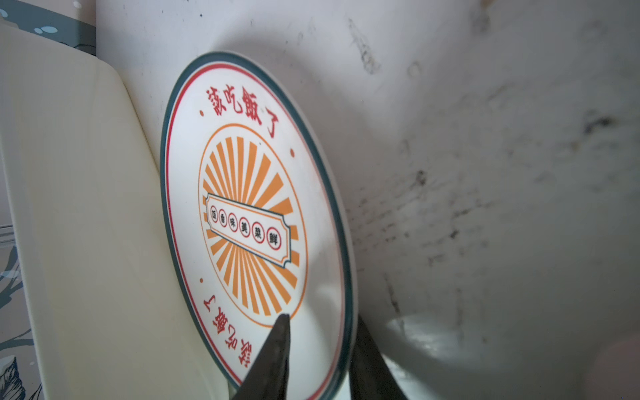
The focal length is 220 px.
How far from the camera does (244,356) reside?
0.469ft

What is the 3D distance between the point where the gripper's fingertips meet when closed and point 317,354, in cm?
1.6

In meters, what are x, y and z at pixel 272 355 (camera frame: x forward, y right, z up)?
(0.071, -0.015, -0.047)

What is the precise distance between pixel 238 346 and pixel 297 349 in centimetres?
6.2

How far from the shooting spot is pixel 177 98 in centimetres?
14.4

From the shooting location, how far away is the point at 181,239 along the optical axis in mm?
180

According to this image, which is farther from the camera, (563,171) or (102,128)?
(102,128)

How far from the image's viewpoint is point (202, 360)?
0.171 m

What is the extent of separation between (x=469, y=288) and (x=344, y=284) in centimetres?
3.9

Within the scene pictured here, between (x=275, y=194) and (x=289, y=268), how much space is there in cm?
3.4

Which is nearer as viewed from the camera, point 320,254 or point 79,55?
point 320,254

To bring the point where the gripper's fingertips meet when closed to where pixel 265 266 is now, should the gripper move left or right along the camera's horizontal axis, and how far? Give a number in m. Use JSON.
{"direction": "left", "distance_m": 0.028}

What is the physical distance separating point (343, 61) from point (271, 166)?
51 mm

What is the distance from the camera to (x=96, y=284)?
14.5cm

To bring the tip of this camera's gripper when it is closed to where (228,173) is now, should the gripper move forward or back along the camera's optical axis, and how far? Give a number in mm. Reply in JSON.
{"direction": "forward", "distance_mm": 37}

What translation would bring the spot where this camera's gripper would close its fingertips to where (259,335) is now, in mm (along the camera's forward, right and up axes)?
(39, -34, -27)

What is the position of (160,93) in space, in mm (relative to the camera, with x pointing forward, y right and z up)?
(199, -140, 86)

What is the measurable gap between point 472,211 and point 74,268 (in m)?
0.215

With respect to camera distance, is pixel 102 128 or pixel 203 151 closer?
pixel 203 151

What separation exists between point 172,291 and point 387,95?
0.664ft

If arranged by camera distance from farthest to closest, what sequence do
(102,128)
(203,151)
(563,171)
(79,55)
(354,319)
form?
(79,55)
(102,128)
(203,151)
(354,319)
(563,171)

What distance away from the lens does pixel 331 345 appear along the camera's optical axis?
0.303ft

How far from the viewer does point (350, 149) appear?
8.4cm

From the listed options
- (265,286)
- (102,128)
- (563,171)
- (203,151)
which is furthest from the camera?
(102,128)

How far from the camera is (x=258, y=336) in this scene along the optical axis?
13.5 cm

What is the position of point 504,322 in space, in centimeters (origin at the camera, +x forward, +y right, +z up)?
(6.2, 5.1, -3.2)

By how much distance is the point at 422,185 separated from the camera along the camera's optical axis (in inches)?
2.76
